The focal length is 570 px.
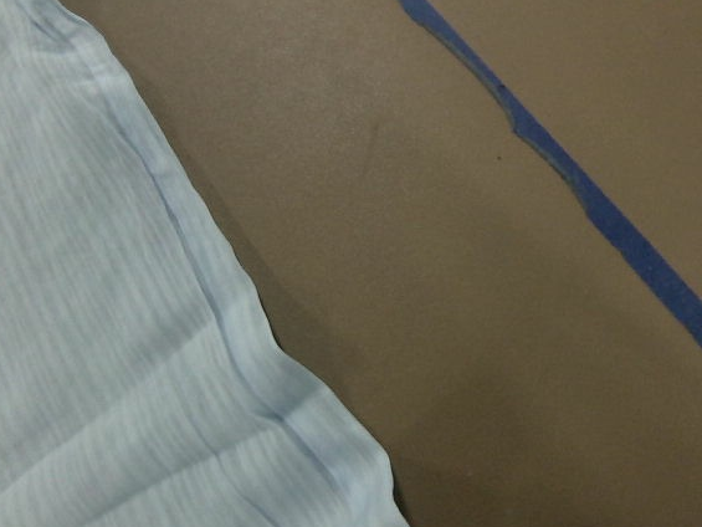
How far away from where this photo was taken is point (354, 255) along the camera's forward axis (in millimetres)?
207

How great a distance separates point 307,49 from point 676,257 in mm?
159

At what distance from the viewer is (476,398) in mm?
186

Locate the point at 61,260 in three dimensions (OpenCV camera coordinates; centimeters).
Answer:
(-11.3, -0.1, 22.7)

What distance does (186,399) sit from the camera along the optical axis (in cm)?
20.1

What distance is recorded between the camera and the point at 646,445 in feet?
0.566

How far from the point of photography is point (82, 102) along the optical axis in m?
0.244

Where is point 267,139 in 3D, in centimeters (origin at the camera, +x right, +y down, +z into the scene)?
(-3.3, -4.9, 22.7)

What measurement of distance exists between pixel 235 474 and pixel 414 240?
0.327ft

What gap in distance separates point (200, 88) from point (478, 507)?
19.0cm

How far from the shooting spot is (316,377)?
193 mm

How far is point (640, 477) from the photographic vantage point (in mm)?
170

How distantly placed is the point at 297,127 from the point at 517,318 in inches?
4.37

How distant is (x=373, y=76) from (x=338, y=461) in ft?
0.473

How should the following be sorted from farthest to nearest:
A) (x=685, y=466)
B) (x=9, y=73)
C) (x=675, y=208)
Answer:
(x=9, y=73) > (x=675, y=208) > (x=685, y=466)

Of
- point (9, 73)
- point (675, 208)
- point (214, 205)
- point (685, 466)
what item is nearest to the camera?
point (685, 466)

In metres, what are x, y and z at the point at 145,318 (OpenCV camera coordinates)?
(-0.075, 0.020, 0.213)

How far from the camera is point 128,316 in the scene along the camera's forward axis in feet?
0.704

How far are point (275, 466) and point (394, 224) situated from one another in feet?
0.303

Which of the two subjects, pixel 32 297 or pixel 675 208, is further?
pixel 32 297

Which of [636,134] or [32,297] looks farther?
[32,297]

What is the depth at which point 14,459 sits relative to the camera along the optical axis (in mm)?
209

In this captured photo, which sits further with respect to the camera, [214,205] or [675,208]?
[214,205]
